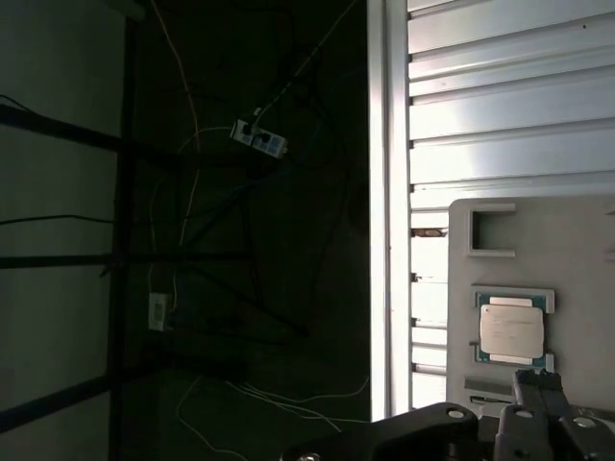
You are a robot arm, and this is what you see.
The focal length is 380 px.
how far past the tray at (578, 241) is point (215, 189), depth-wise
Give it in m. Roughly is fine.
about 1.1 m

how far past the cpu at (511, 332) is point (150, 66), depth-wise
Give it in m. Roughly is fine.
about 1.2 m

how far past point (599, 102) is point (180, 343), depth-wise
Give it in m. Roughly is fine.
about 1.1 m

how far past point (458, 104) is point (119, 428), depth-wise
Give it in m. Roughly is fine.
about 1.2 m

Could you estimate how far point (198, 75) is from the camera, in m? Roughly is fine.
about 1.3 m

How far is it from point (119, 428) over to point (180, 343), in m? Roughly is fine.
about 0.5 m

